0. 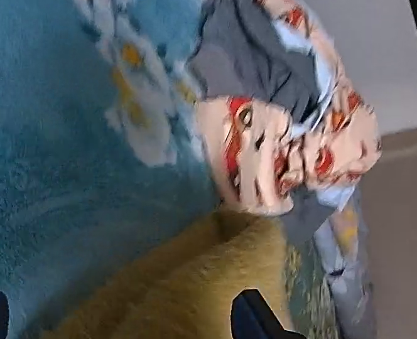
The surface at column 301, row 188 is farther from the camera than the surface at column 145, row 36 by 257 mm.
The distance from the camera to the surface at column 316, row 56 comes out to 486 mm.
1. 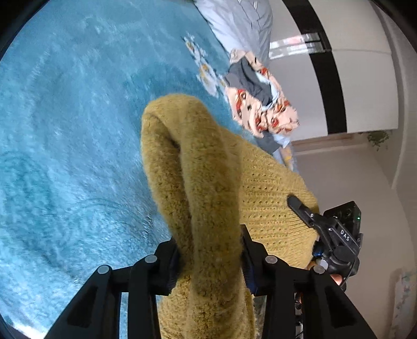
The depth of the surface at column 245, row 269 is 78 mm.
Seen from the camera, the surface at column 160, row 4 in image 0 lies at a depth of 332 mm.
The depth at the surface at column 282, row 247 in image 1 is 164 mm.
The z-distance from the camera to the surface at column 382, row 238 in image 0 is 2603 mm.
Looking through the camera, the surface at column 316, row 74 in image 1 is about 1222 mm away.
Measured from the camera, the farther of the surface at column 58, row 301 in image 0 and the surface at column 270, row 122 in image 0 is the surface at column 270, row 122 in image 0.
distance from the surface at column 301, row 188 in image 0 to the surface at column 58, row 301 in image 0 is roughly 442 mm
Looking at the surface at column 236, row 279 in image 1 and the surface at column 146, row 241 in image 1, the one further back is the surface at column 146, row 241 in image 1.
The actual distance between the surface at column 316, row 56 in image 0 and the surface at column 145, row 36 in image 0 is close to 281 mm.
